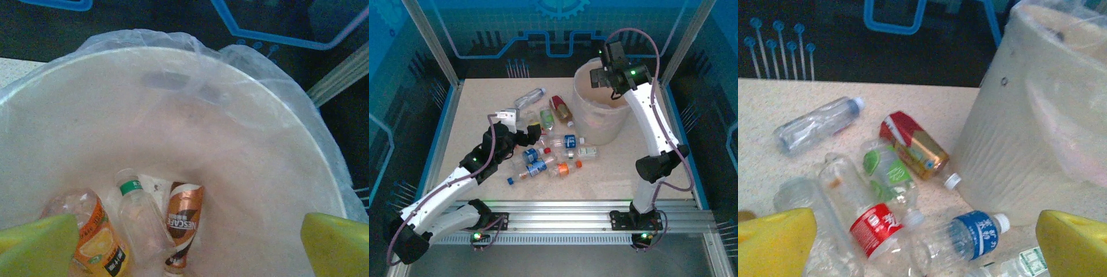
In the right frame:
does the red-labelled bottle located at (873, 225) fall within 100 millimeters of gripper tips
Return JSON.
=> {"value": false}
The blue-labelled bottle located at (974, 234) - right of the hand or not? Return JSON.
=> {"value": true}
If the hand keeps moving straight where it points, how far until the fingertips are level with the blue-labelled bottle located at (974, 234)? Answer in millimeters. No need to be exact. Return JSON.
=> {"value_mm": 153}
